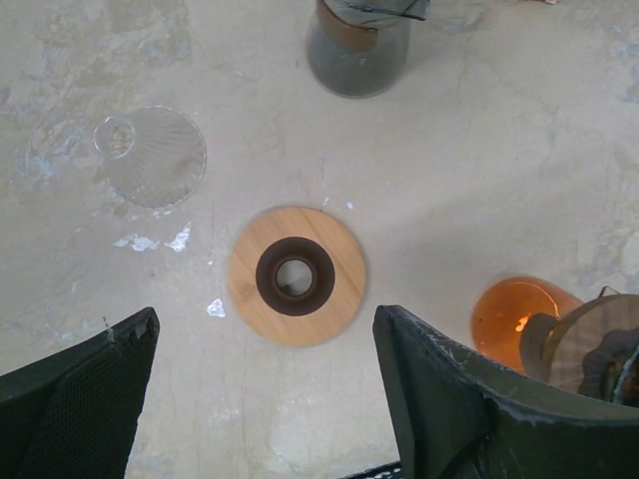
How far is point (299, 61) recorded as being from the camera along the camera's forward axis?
386mm

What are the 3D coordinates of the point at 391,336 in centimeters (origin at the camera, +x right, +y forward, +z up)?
(2.4, 14.6, -3.3)

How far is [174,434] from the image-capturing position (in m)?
0.382

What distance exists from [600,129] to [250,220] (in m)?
0.319

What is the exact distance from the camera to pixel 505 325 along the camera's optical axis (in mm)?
379

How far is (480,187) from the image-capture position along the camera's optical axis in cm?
38.6

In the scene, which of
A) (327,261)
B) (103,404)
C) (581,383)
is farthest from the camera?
(327,261)

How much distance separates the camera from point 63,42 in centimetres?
38.5

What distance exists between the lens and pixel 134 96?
1.262 ft

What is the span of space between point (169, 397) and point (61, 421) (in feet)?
1.077

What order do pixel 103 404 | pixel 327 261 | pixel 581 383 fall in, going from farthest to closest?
1. pixel 327 261
2. pixel 581 383
3. pixel 103 404

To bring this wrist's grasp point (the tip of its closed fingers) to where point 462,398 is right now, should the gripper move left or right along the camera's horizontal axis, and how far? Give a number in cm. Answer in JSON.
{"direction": "right", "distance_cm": 4.5}

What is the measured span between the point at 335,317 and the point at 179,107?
0.774ft

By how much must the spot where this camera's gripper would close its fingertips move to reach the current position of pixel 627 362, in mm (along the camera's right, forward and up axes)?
(176, 82, -38)

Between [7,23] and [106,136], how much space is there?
0.474ft

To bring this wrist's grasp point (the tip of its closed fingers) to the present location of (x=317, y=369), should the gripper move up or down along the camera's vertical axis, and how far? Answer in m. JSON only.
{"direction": "down", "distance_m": 0.090}

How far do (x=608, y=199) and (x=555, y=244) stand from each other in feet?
0.200

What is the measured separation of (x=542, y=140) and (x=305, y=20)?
23.7 centimetres

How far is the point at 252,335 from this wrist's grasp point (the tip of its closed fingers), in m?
0.248

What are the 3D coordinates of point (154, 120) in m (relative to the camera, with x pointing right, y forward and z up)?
(-0.151, 0.384, 0.109)

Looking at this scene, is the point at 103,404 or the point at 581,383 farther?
the point at 581,383

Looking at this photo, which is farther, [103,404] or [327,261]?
[327,261]

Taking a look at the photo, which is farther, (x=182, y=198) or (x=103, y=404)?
(x=182, y=198)

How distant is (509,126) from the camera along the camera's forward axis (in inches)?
15.23

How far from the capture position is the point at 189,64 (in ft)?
1.264

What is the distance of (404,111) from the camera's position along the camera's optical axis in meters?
0.386

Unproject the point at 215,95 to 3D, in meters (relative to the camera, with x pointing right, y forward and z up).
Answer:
(-0.095, 0.385, 0.131)
